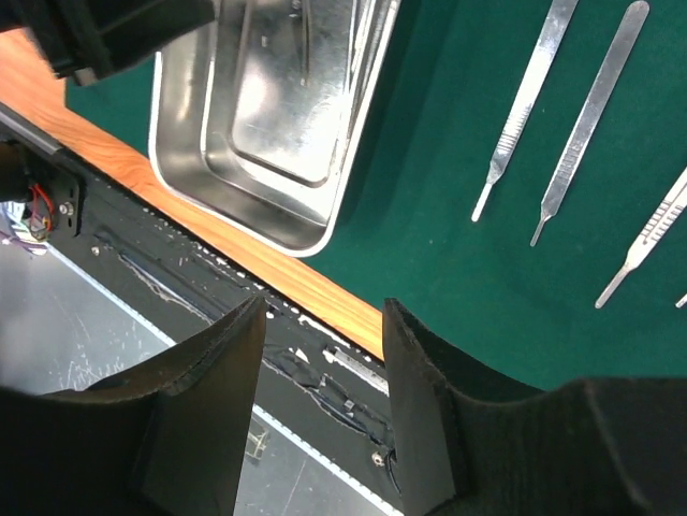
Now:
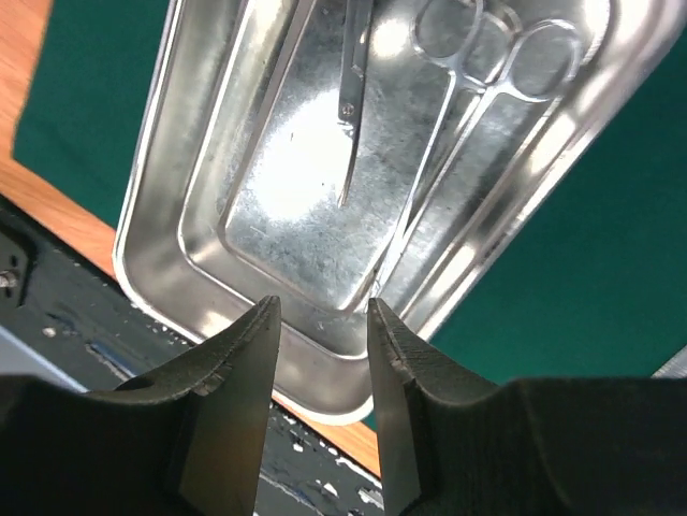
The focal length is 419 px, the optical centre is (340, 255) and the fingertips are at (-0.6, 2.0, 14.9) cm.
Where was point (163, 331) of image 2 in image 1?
[170, 232]
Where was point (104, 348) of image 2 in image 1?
[130, 256]
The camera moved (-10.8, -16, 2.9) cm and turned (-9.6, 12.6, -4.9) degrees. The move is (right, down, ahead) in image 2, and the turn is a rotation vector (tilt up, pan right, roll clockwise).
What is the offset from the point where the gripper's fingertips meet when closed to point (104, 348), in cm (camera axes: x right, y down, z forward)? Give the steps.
In image 1: (130, 256)
Lens distortion: small
With the camera's turn undone = (130, 256) rotated by (9.6, -12.6, 4.9) degrees = (-4, 154)
Disparity in y = 154 - 348 = -194 px
Pixels from centre = 154 - 255 = -101 px
Depth = (focal length * move down - pixels from centre * move ahead) / disparity = (419 * (-16) - (-101) * 2.9) / (-194) = (-6704 - (-292.9)) / (-194) = -6411.1 / (-194) = 33.0 cm
Right of the camera ~ -18.8 cm
Down from the camera ~ 7.4 cm
From the fingertips = (right, down, depth) - fingertips = (-18.8, 7.4, 33.0) - (-0.6, 2.0, 14.9) = (-18.2, 5.4, 18.1) cm
If I closed now, would that point be between the fingertips? no
